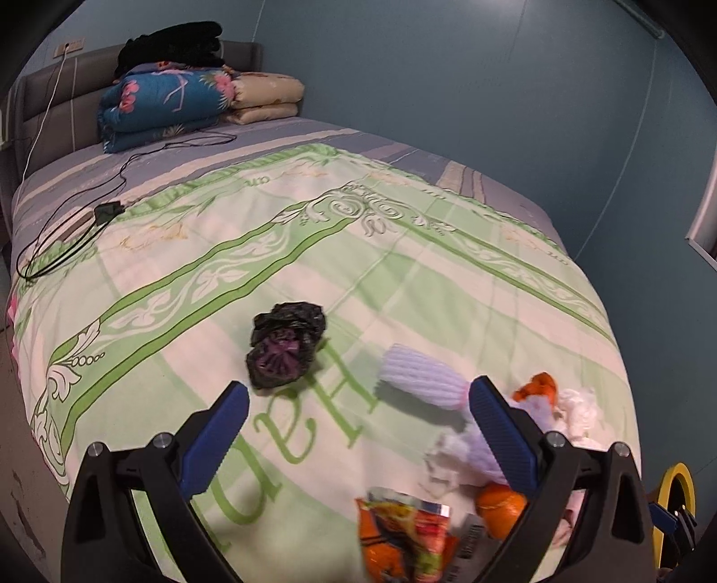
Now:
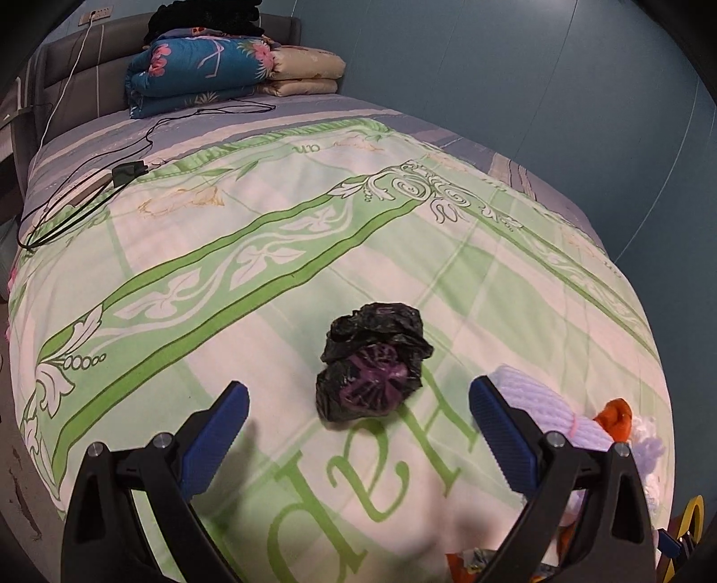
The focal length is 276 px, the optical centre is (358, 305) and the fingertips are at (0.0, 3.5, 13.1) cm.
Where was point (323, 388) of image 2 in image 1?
[248, 362]
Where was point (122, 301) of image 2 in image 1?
[114, 316]
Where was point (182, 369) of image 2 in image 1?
[158, 358]
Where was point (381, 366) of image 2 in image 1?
[281, 342]
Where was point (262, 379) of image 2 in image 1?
[212, 363]
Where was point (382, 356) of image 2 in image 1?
[282, 336]
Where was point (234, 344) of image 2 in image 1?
[194, 339]
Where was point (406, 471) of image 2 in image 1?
[314, 425]
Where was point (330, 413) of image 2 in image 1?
[254, 380]
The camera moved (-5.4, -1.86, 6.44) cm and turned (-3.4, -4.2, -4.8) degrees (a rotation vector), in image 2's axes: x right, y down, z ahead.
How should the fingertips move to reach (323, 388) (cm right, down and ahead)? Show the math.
Match in image 1: (248, 362)
Lens distortion: too large to triangulate
Depth by eye ≈ 14.1 cm
Right of the camera ≈ -1.9 cm
Down from the camera ≈ 4.4 cm
Offset = (right, down, depth) - fingertips = (-1.9, 4.4, 14.1) - (0.0, 3.5, 13.1) = (-1.9, 0.9, 1.0) cm
Would the fingertips close on that exact spot? maybe
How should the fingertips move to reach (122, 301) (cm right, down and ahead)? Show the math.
Match in image 1: (114, 316)
Lens distortion: too large to triangulate
Depth by eye ≈ 15.3 cm
Right of the camera ≈ -18.1 cm
Down from the camera ≈ -0.3 cm
Offset = (right, down, depth) - fingertips = (-18.1, -0.3, 15.3) - (0.0, 3.5, 13.1) = (-18.1, -3.8, 2.2) cm
Would the fingertips close on that exact spot? no
